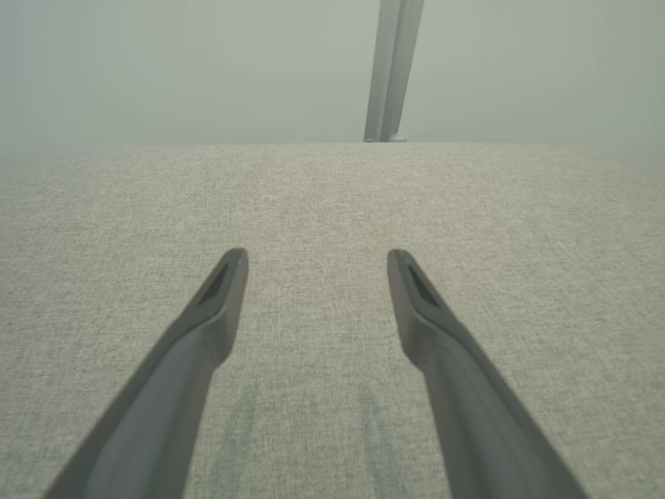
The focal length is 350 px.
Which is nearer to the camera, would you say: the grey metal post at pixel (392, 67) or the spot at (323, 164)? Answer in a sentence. I'd say the spot at (323, 164).
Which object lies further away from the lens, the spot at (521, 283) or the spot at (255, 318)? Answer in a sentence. My answer is the spot at (521, 283).
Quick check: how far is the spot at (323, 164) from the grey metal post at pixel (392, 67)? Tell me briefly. 0.393 metres or so.
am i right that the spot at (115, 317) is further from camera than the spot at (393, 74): no
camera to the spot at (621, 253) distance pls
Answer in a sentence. I'd say 0.223 metres.
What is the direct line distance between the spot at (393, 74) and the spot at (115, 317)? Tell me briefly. About 0.591 metres, straight-line.
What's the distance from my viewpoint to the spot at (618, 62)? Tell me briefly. Looks like 0.638 metres.
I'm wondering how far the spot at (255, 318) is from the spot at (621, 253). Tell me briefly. Close to 0.224 metres.
